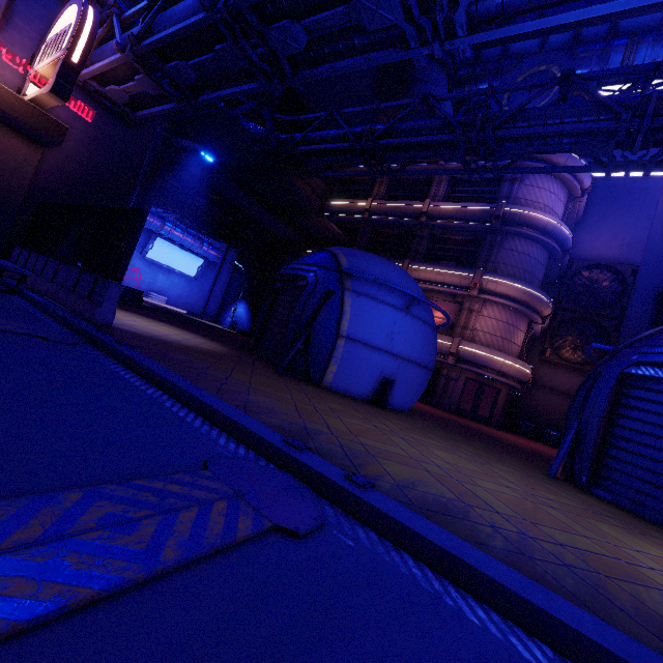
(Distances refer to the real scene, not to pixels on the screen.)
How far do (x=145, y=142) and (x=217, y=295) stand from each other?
18112mm

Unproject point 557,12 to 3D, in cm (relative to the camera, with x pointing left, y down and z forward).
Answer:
(-420, -591, 615)

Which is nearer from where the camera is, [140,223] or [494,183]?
[140,223]

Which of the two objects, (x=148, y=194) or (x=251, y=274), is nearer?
(x=148, y=194)

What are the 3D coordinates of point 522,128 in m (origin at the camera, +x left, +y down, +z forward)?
(-6.82, -7.23, 11.84)

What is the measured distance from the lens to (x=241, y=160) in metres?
19.6

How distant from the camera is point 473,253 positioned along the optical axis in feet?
75.6

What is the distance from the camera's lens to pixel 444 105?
24500 millimetres

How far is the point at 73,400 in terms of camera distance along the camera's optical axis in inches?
123

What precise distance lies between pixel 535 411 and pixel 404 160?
70.2 feet

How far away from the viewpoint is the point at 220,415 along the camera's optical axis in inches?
152

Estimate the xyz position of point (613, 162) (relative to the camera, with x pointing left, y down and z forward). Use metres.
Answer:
(-10.01, -6.01, 11.76)

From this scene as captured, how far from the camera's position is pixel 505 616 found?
2119 mm

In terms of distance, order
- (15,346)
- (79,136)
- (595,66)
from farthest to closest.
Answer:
(595,66) → (79,136) → (15,346)

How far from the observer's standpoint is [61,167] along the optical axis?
48.6ft

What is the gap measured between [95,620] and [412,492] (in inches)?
117

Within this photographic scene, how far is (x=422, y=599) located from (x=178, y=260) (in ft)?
147

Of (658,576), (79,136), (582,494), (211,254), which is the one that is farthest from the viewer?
(211,254)

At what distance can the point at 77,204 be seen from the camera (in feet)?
32.1

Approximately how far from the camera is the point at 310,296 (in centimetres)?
1075

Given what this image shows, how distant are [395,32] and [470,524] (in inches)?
401

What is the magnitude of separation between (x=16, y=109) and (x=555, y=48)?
40.3m

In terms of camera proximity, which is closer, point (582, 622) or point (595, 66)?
point (582, 622)
